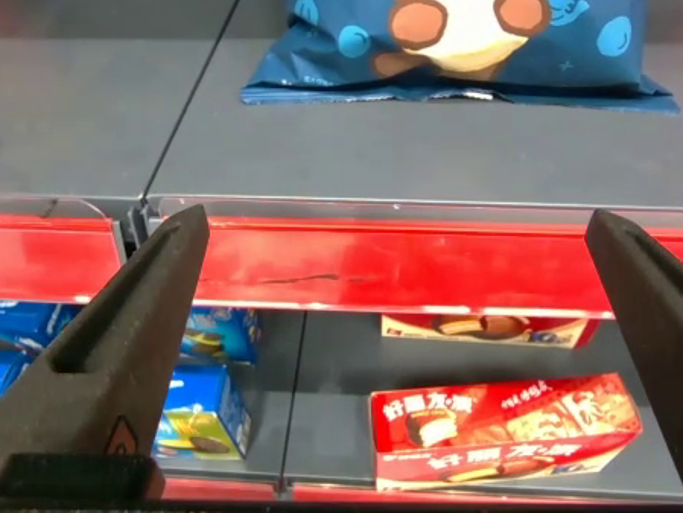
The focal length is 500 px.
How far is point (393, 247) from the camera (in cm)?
20.8
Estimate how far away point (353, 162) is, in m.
0.226
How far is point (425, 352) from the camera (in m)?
0.606
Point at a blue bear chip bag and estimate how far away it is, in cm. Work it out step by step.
Position in the image: (409, 32)
Edge pixels: (287, 31), (643, 37)
Apparent size = √((643 - 287)² + (37 - 31)²) = 356 px
Actual size ≈ 16.9 cm
Distance from the camera = focal length × actual size / apparent size = 500 × 16.9 / 356 = 23.7 cm
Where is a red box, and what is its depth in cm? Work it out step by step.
Position in the image: (539, 428)
Edge pixels: (374, 442), (639, 420)
Apparent size = √((639 - 374)² + (442 - 420)²) = 266 px
Actual size ≈ 24.7 cm
Distance from the camera = focal length × actual size / apparent size = 500 × 24.7 / 266 = 46.4 cm
